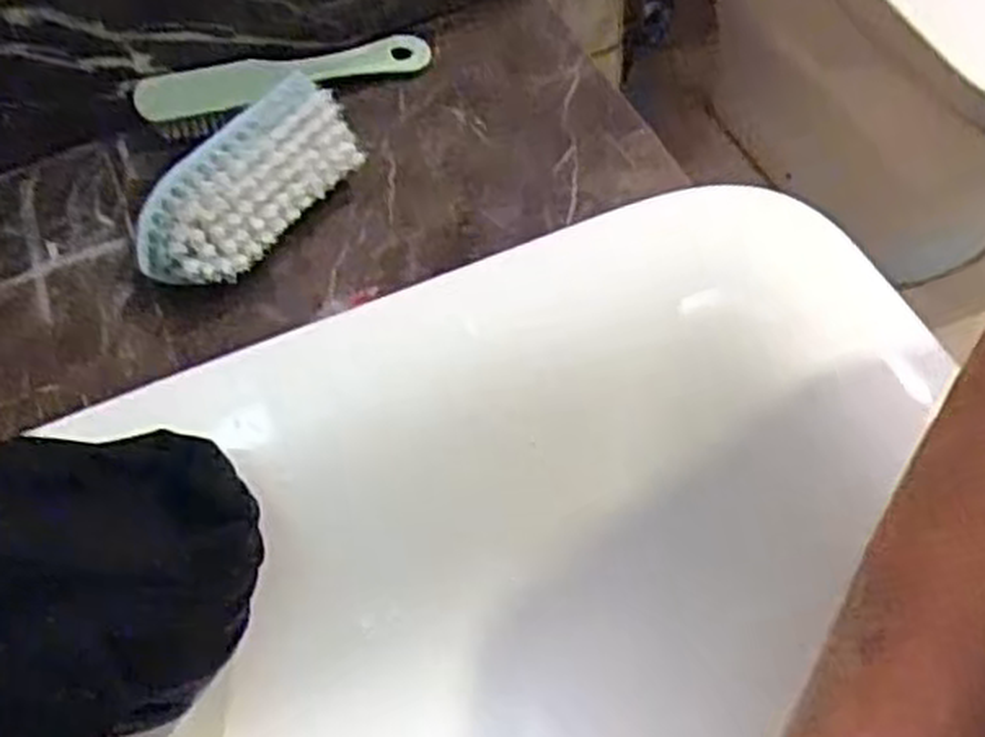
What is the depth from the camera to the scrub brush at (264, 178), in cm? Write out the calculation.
Edge pixels: (140, 272), (341, 111)
True size across the view ≈ 12.9 cm
Size in pixels = √((341 - 140)² + (272 - 111)²) = 258 px
Focal length ≈ 1010 px
Depth = focal length × true size / size in pixels = 1010 × 12.9 / 258 = 50.5 cm
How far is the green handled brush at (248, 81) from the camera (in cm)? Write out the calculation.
Edge pixels: (137, 113), (431, 60)
True size across the view ≈ 17.0 cm
Size in pixels = √((431 - 137)² + (113 - 60)²) = 299 px
Depth = focal length × true size / size in pixels = 1010 × 17.0 / 299 = 57.4 cm
